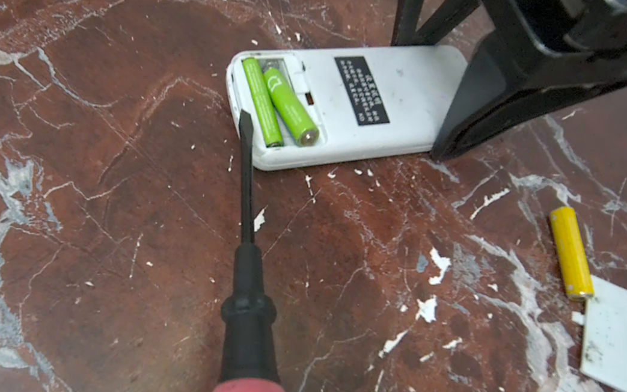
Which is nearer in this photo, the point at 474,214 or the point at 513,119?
the point at 513,119

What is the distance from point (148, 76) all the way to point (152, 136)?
3.2 centimetres

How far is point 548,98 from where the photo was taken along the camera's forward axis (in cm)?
19.2

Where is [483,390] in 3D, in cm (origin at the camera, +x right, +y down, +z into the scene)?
(7.0, 7.8, 17.9)

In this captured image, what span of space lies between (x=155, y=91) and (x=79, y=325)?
10.6 cm

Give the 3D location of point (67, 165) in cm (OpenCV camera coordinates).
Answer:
(-10.3, -1.2, 15.8)

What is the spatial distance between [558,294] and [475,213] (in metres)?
0.052

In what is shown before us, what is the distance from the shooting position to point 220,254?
164 mm

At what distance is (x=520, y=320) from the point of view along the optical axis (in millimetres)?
202

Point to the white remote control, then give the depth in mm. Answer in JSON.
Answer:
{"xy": [362, 101], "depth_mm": 204}

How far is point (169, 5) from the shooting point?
0.215 m

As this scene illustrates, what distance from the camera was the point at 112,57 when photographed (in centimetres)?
18.9

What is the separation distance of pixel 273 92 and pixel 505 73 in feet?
0.283

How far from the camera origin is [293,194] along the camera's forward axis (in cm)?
19.0

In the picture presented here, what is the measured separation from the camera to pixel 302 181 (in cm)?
19.5

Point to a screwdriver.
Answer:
(247, 321)

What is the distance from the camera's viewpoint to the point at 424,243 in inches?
7.99

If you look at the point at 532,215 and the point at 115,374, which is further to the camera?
the point at 532,215

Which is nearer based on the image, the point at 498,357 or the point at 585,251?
the point at 498,357
